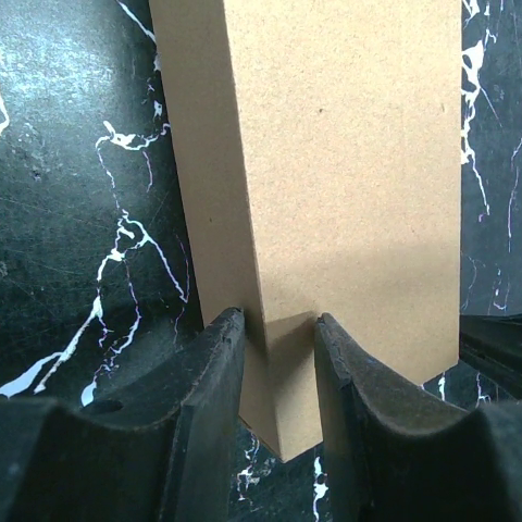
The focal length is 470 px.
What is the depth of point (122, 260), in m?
0.162
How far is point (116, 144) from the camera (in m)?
0.153
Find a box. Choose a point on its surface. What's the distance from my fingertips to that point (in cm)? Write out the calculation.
Where the fingertips would meet: pixel (276, 321), depth ≈ 14.9 cm
Box: pixel (313, 84), depth ≈ 13.1 cm
Ahead = object depth - fingertip depth = 13.1 - 14.9 = -1.8 cm
Right of the fingertips ≈ 1.1 cm
Down from the fingertips ≈ -6.8 cm
Total distance = sqrt(ahead^2 + right^2 + down^2) = sqrt((-1.8)^2 + 1.1^2 + (-6.8)^2) = 7.1 cm
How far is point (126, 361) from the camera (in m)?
0.170
